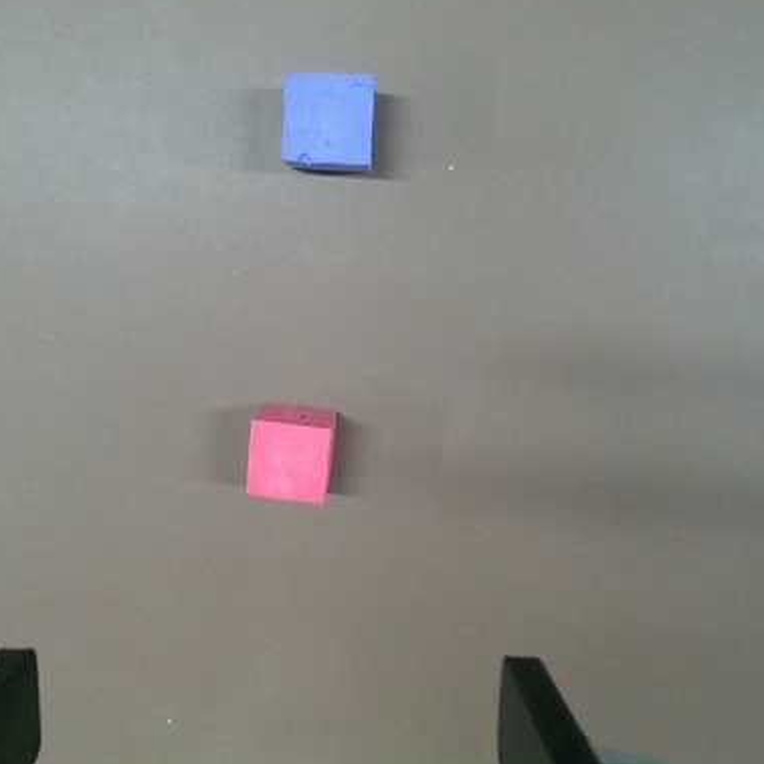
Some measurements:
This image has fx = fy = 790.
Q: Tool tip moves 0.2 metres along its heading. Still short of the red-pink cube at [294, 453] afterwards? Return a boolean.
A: True
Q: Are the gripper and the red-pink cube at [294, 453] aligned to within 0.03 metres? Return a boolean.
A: True
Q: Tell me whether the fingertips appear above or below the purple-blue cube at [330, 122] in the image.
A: Below.
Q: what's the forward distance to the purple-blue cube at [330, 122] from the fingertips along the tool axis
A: 0.387 metres.
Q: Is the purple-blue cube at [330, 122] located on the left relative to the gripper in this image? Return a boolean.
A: False
